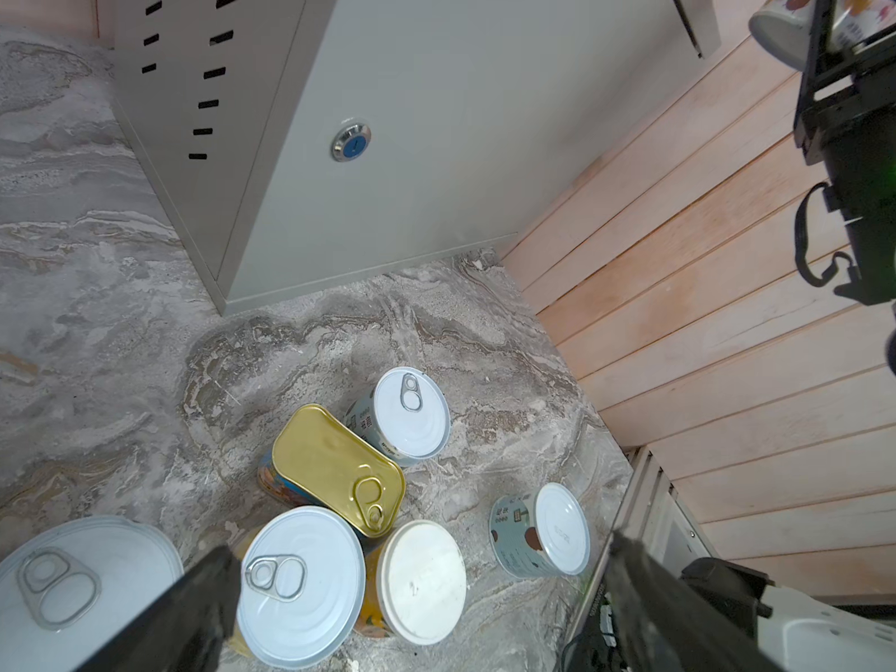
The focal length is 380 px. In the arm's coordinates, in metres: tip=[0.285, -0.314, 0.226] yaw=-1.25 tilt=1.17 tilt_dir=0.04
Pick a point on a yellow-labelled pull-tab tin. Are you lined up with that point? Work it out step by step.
Yellow-labelled pull-tab tin: pixel (301, 586)
Going straight down, the gripper lands at: (256, 602)
Gap right in the picture ≈ 0.022 m
Gap up in the picture ≈ 0.007 m
Picture right, in the arm's axes = (cos(yaw), sin(yaw)) = (cos(-1.25), sin(-1.25)) = (0.315, -0.949)
Picture up, in the arm's axes = (-sin(yaw), cos(yaw)) = (0.949, 0.315)
Move = gap right × picture right + gap up × picture up = 0.022 × (0.315, -0.949) + 0.007 × (0.949, 0.315) = (0.014, -0.019) m
New position = tip + move = (0.285, -0.314) + (0.014, -0.019) = (0.299, -0.333) m
Distance to move = √(0.014² + (-0.019)²) = 0.024 m
Lined up (within 0.02 m)? 0.024 ≥ 0.02, so no
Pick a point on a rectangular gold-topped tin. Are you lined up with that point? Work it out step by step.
Rectangular gold-topped tin: pixel (337, 466)
Going straight down, the gripper lands at: (256, 602)
Gap right in the picture ≈ 0.041 m
Gap up in the picture ≈ 0.078 m
Picture right, in the arm's axes = (cos(yaw), sin(yaw)) = (cos(-1.25), sin(-1.25)) = (0.315, -0.949)
Picture up, in the arm's axes = (-sin(yaw), cos(yaw)) = (0.949, 0.315)
Move = gap right × picture right + gap up × picture up = 0.041 × (0.315, -0.949) + 0.078 × (0.949, 0.315) = (0.087, -0.014) m
New position = tip + move = (0.285, -0.314) + (0.087, -0.014) = (0.372, -0.328) m
Distance to move = √(0.087² + (-0.014)²) = 0.088 m
Lined up (within 0.02 m)? 0.088 ≥ 0.02, so no
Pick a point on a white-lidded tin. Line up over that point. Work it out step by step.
White-lidded tin: pixel (421, 581)
Going straight down, the gripper lands at: (256, 602)
Gap right in the picture ≈ 0.095 m
Gap up in the picture ≈ 0.011 m
Picture right, in the arm's axes = (cos(yaw), sin(yaw)) = (cos(-1.25), sin(-1.25)) = (0.315, -0.949)
Picture up, in the arm's axes = (-sin(yaw), cos(yaw)) = (0.949, 0.315)
Move = gap right × picture right + gap up × picture up = 0.095 × (0.315, -0.949) + 0.011 × (0.949, 0.315) = (0.040, -0.087) m
New position = tip + move = (0.285, -0.314) + (0.040, -0.087) = (0.325, -0.401) m
Distance to move = √(0.040² + (-0.087)²) = 0.096 m
Lined up before the move (within 0.02 m)? 0.096 ≥ 0.02, so no
